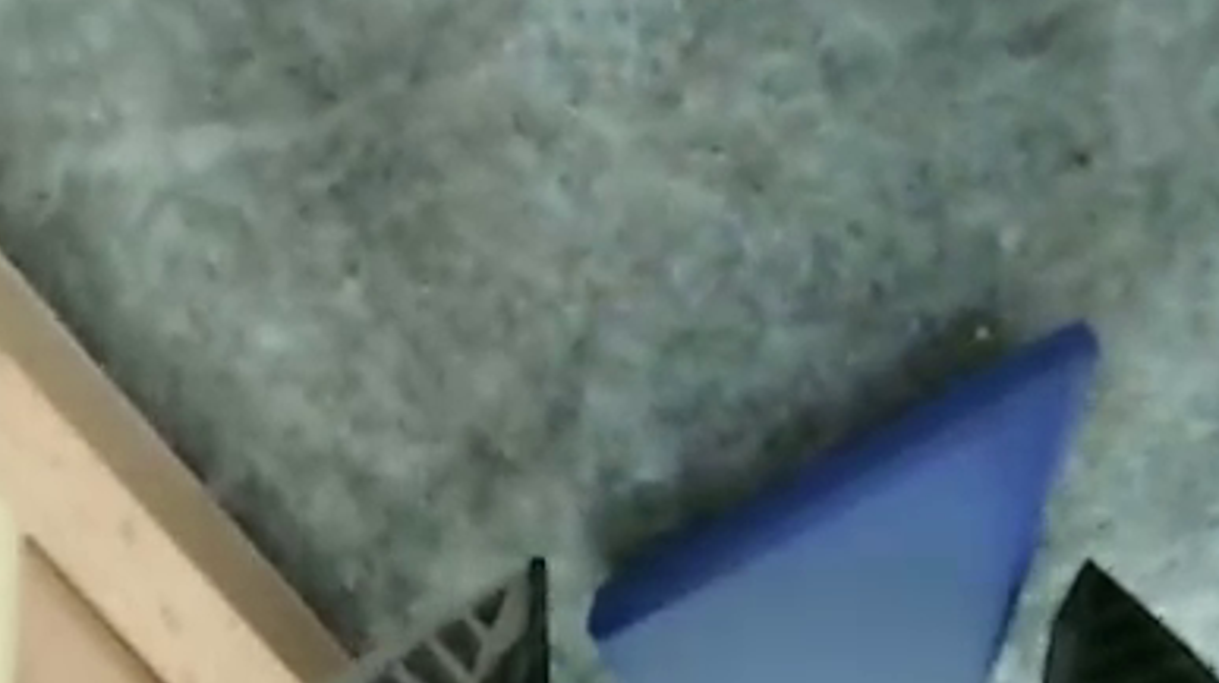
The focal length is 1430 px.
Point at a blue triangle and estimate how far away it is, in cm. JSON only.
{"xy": [807, 643], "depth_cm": 11.6}
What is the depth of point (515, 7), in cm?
10.5
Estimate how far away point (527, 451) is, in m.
0.119
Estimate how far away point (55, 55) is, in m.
0.107
